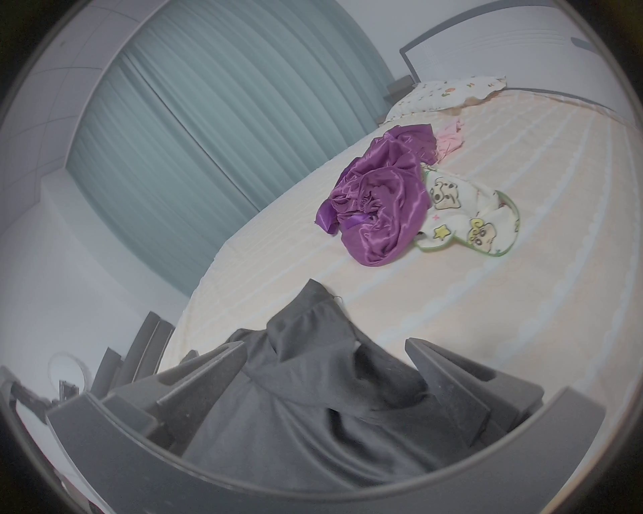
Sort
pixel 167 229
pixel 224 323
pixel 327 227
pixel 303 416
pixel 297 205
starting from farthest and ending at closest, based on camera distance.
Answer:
1. pixel 167 229
2. pixel 297 205
3. pixel 224 323
4. pixel 327 227
5. pixel 303 416

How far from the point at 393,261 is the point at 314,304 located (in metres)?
0.124

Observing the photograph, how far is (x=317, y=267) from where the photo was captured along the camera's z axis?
1.075 ft

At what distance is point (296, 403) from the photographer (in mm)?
157

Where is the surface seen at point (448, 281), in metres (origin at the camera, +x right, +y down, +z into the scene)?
(0.141, 0.027, 0.164)

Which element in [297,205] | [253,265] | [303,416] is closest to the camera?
[303,416]

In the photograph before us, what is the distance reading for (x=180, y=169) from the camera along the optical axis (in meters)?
1.205

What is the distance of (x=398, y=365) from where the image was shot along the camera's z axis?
138 mm

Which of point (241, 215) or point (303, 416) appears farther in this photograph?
point (241, 215)

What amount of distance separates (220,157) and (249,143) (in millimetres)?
285

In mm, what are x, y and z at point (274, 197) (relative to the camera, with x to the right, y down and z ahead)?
(-424, -549, 1516)

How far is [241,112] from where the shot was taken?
3.480 feet

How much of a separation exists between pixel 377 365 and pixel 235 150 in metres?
1.662

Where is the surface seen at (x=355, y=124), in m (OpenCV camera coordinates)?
(0.299, -1.137, 1.248)

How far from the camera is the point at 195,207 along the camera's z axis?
143.4cm

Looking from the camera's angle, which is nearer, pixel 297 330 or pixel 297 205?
pixel 297 330

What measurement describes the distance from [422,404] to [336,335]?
0.375 ft

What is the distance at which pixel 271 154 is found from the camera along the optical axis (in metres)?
1.301

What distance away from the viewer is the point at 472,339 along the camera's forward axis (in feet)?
0.377

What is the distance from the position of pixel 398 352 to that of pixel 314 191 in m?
0.682

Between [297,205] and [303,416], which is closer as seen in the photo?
[303,416]

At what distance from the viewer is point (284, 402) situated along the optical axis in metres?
0.168

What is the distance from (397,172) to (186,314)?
97.4 cm
